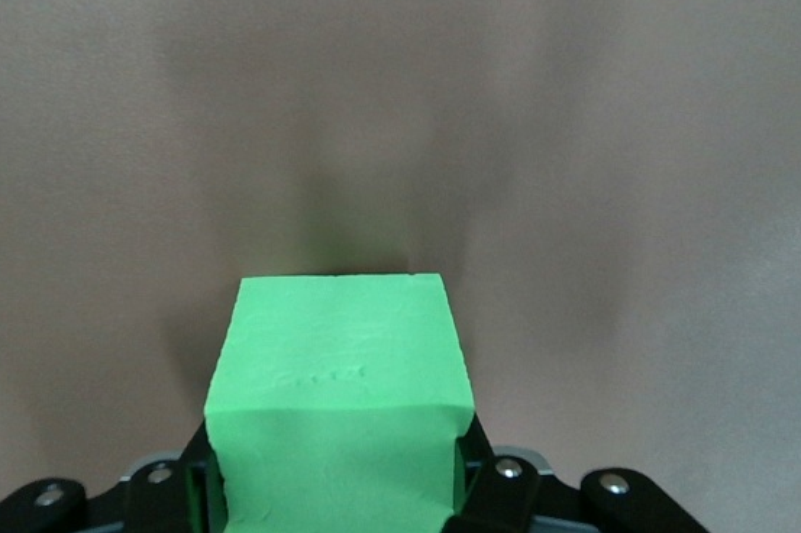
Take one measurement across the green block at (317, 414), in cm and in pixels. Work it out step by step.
Actual size ~ 5.5 cm
Endpoints: (206, 414), (472, 414)
Apparent size = 472 - 206 = 266 px
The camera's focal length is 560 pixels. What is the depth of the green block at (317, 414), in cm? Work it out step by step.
Depth = focal length * actual size / apparent size = 560 * 5.5 / 266 = 11.6 cm
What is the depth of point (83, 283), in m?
0.16
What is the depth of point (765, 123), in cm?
17.9
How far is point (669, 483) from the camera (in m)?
0.25
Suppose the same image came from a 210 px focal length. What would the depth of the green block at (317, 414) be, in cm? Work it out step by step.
Depth = focal length * actual size / apparent size = 210 * 5.5 / 266 = 4.3 cm
